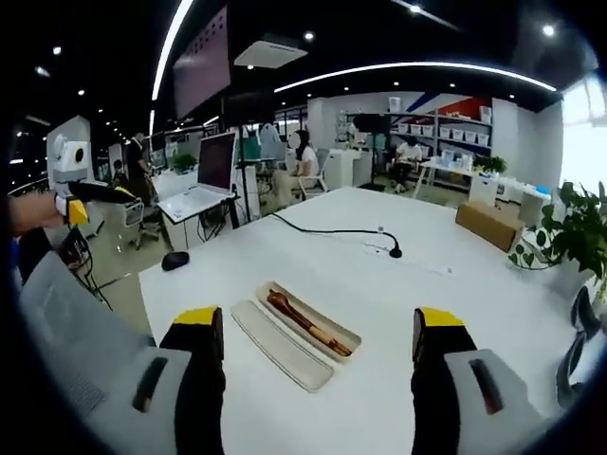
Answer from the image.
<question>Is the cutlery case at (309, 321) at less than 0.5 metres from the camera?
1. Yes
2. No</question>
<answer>1</answer>
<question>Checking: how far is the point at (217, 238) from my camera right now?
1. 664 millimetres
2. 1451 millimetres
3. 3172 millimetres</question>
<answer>1</answer>
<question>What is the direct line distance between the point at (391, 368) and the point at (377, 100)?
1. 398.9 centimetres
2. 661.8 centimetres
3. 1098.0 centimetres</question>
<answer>2</answer>
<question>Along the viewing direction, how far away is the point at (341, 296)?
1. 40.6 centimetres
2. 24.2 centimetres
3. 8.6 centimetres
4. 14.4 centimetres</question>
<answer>1</answer>
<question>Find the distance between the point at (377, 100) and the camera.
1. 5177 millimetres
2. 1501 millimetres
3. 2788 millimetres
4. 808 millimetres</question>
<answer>1</answer>
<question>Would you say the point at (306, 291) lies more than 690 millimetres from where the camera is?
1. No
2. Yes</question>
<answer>1</answer>
